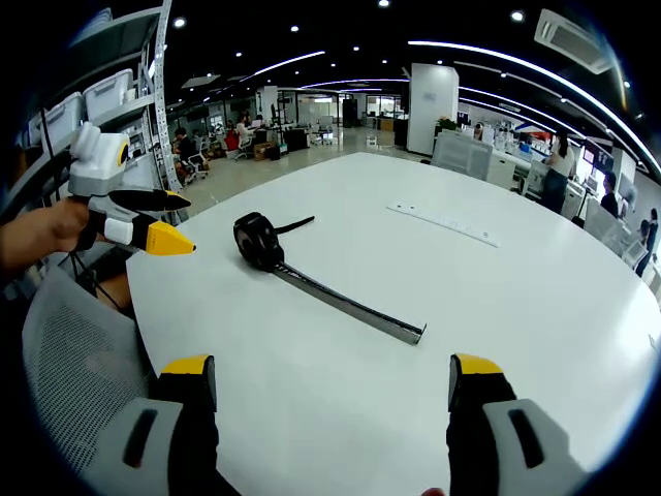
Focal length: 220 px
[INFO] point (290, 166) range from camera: 3627 mm.
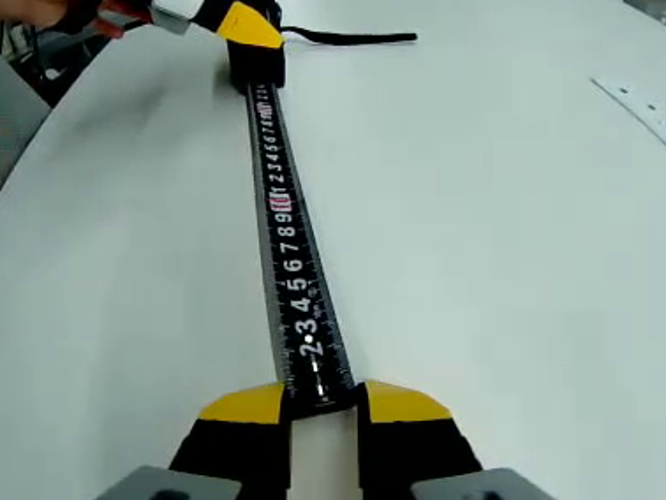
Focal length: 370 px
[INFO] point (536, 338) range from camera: 137 mm.
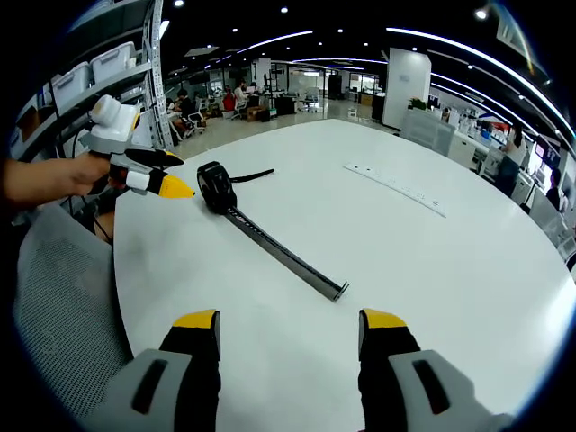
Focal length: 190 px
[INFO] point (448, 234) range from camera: 286 mm.
